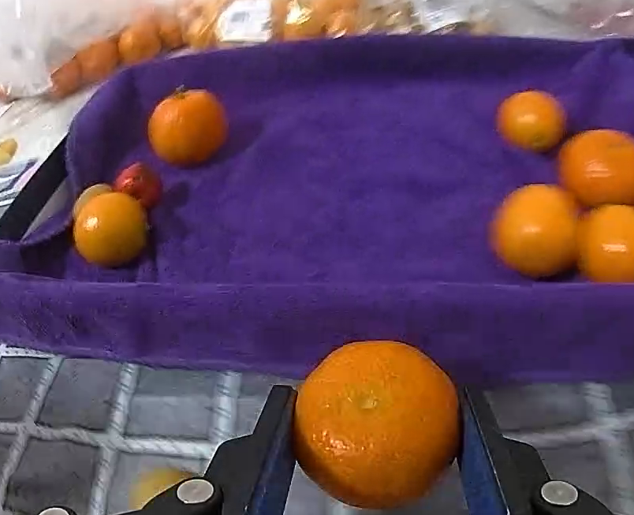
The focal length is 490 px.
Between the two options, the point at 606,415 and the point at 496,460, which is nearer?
the point at 496,460

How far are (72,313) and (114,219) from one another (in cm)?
5.0

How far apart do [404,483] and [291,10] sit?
0.357 metres

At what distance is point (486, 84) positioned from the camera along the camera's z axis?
0.882ft

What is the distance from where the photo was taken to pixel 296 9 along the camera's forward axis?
351mm

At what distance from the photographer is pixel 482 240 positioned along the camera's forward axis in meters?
0.188

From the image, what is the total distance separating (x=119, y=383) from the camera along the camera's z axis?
17.1cm

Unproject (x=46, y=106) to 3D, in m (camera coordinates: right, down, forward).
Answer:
(-0.262, -0.144, 0.397)

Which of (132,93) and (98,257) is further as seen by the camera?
(132,93)

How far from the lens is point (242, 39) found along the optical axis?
376 millimetres

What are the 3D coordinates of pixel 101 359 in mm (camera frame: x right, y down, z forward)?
(-87, 39, 178)

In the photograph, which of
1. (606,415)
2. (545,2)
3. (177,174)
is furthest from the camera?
(545,2)

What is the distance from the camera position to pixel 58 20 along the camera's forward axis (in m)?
0.338

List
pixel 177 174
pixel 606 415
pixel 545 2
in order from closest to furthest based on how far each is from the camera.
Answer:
pixel 606 415
pixel 177 174
pixel 545 2

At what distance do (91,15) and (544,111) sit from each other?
0.374 metres

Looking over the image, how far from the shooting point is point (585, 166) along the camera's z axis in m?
0.178

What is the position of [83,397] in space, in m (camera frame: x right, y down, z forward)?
(-0.092, 0.052, 0.169)

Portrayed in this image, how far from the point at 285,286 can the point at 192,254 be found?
0.079 metres

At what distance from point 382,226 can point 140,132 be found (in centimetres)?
18.1

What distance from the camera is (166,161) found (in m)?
0.257

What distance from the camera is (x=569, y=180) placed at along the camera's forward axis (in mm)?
186

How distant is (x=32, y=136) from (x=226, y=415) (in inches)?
13.05

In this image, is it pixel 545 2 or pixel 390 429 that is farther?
pixel 545 2
